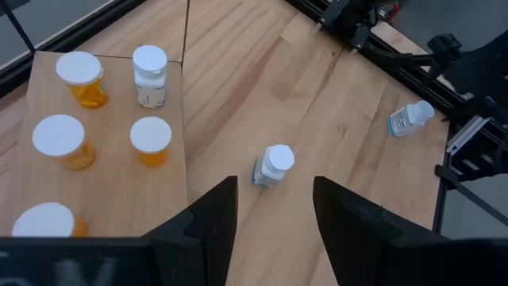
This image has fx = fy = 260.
Q: Measure the width of the white bottle at pixel x=275, y=162 from the image. Report lengths in inches.
A: 1.7in
Q: Of the white cap at pixel x=46, y=221 and the white bottle at pixel x=275, y=162, which has the smaller depth?
A: The white cap
